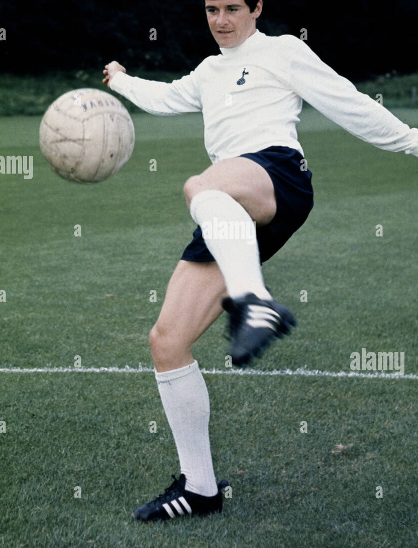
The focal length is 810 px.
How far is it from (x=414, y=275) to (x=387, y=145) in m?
5.00

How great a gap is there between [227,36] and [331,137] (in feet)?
64.7

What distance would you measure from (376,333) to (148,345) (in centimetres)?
173

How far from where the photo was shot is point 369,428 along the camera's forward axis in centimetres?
438

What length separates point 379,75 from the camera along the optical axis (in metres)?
50.1

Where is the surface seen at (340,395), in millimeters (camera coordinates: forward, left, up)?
(4883, -795, -733)

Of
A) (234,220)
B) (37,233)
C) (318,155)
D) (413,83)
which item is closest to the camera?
(234,220)

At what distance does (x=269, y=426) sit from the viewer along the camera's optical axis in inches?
174

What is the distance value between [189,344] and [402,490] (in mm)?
1211

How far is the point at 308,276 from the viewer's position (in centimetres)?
814

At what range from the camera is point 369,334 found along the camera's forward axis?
6149 millimetres

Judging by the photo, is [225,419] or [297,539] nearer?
[297,539]

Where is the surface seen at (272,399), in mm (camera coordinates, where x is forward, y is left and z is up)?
(4793, -376, -741)

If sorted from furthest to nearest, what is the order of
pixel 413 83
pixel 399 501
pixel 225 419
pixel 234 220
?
pixel 413 83, pixel 225 419, pixel 399 501, pixel 234 220

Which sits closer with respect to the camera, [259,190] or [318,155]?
[259,190]

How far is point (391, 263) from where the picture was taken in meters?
8.67

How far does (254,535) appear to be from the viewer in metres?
3.29

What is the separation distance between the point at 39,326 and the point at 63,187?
7697 mm

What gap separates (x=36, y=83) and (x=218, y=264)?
32994mm

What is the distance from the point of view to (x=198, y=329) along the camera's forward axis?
3329 millimetres

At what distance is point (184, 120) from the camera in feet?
95.6

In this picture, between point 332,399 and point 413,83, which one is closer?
point 332,399

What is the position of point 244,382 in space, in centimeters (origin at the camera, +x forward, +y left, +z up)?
(511, -23, -68)
